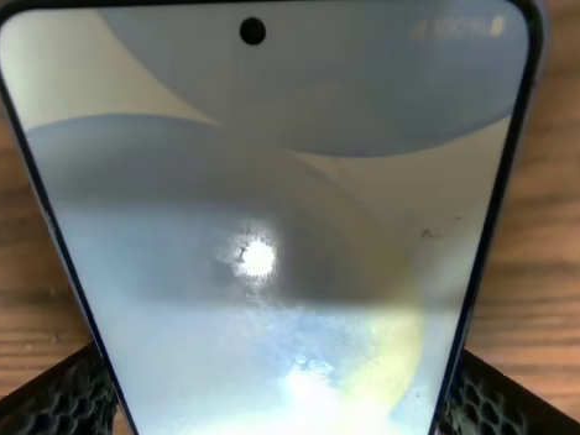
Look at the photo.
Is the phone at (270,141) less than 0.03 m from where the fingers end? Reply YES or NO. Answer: NO.
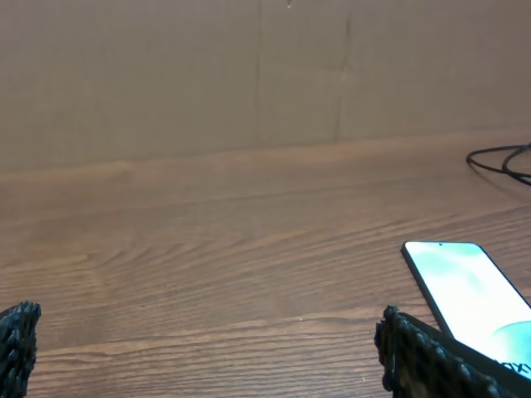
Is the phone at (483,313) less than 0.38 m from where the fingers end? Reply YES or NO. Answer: YES.
